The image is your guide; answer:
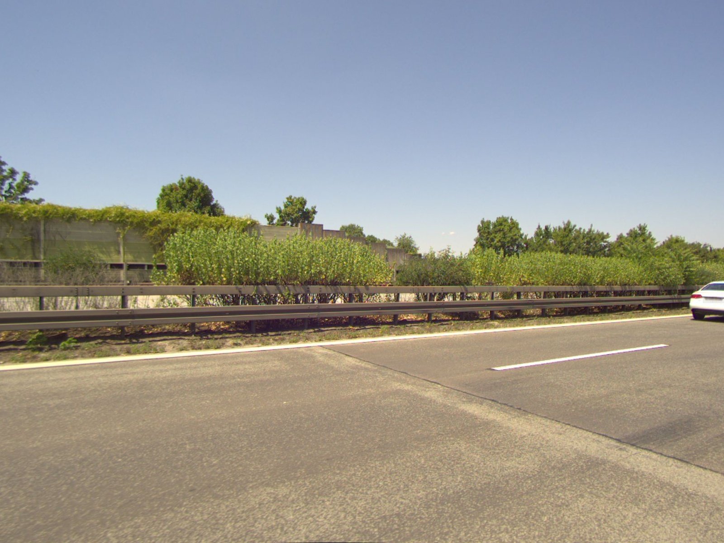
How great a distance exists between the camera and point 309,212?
40.0m

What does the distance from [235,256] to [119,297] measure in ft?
8.09

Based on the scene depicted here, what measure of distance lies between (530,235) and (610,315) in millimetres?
38473

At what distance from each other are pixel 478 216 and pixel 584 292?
34.8 metres

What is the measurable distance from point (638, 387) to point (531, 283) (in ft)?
31.0

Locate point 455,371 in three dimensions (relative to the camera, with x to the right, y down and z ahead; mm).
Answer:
(1447, 1501, 7037)

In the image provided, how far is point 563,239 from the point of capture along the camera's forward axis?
53775 millimetres

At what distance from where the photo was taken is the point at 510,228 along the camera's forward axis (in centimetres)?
4978

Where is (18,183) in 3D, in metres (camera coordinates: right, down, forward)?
(-22.99, -5.64, 28.55)

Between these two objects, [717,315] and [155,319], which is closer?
[155,319]

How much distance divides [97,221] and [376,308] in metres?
21.5

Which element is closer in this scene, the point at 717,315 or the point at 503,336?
the point at 503,336

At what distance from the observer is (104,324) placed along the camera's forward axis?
7822 mm

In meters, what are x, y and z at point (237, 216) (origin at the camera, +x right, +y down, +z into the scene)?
(-8.64, -3.70, 30.45)

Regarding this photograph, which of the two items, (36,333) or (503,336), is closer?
(36,333)

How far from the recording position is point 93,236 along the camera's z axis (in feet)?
82.9

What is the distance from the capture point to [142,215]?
2660 cm

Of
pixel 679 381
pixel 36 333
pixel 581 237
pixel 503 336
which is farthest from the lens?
pixel 581 237

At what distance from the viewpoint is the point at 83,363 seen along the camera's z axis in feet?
23.0

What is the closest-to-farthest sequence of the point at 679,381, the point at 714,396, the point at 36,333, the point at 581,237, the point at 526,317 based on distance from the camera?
the point at 714,396, the point at 679,381, the point at 36,333, the point at 526,317, the point at 581,237

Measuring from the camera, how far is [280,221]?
38.4 m

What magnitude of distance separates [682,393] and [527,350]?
3.11m

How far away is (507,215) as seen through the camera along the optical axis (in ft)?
171
